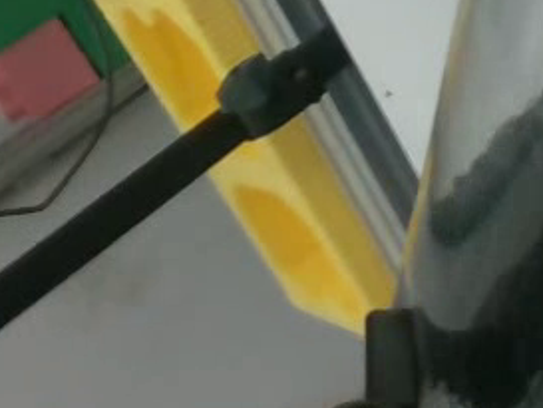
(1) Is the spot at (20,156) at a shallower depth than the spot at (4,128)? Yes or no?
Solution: yes
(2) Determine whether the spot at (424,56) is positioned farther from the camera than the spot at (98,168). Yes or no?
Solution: no
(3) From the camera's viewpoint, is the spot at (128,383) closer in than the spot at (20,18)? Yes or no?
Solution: yes
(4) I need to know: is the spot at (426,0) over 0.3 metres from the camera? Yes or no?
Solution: yes
